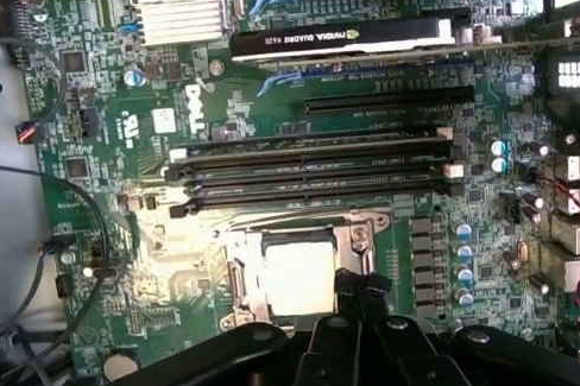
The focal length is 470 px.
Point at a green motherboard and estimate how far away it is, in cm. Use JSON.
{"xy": [123, 127], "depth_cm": 25.9}
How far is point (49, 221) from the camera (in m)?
0.268
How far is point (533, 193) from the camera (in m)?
0.262
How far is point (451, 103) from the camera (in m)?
0.247
